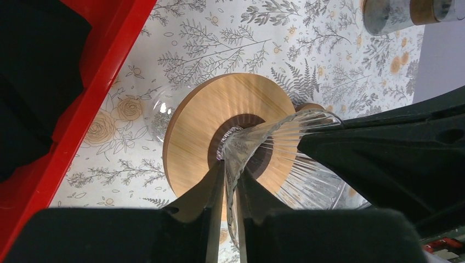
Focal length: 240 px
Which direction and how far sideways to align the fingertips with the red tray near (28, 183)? Left by 196 millimeters
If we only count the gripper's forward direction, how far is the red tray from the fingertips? 26 millimeters
